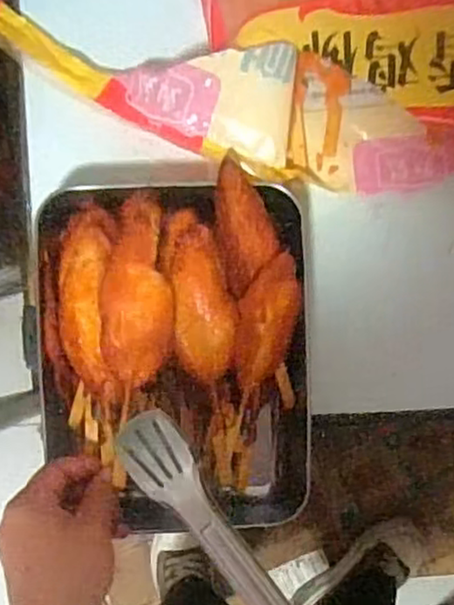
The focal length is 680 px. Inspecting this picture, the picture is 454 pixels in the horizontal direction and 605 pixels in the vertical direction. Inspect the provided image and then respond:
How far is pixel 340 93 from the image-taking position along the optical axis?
1.892 ft

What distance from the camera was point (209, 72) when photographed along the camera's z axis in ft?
1.686

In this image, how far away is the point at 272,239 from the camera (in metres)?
0.508

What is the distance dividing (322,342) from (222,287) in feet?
0.401

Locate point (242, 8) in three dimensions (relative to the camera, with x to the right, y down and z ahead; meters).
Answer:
(0.011, -0.217, 0.554)

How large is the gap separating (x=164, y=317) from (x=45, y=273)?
0.100 meters

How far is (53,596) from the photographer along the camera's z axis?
382 millimetres

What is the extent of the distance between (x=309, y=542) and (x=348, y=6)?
3.120 ft

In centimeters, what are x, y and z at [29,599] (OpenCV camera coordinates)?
(-11.7, 17.4, 37.6)

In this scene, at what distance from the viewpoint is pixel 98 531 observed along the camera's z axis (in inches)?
16.12

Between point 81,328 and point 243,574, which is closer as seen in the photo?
point 243,574

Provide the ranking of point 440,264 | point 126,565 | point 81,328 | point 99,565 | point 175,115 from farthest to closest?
point 126,565 → point 440,264 → point 175,115 → point 81,328 → point 99,565

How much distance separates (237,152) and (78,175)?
129 mm

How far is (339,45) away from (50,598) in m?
0.421

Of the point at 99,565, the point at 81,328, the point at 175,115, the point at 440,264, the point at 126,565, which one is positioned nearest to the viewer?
the point at 99,565

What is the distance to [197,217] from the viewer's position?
49.1cm

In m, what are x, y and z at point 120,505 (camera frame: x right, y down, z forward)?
(-0.075, 0.142, 0.461)

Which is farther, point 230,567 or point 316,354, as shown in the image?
point 316,354

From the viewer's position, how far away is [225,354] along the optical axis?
0.481 meters

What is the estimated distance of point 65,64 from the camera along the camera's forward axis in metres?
0.557

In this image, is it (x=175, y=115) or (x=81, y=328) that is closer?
(x=81, y=328)

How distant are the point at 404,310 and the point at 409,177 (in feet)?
0.346

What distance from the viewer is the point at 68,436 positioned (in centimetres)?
49.9
